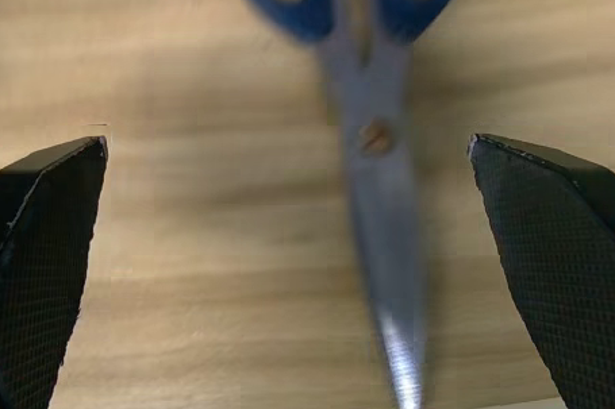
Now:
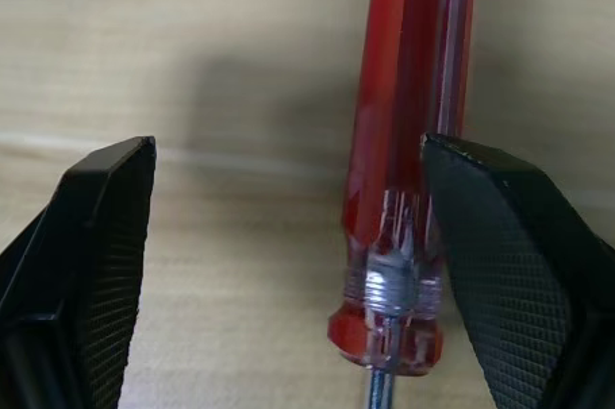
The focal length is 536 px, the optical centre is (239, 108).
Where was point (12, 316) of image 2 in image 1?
on the gripper
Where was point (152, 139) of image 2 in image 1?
on the gripper
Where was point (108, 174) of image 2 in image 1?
on the gripper
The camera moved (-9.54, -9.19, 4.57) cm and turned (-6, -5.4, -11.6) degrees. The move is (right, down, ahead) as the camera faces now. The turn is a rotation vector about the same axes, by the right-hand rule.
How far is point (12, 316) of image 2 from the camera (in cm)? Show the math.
Same point in image 1: it moves with the camera, so can't triangulate
Depth ≈ 6.1 cm
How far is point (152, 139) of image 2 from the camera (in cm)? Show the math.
Same point in image 1: it moves with the camera, so can't triangulate
Depth ≈ 10.7 cm
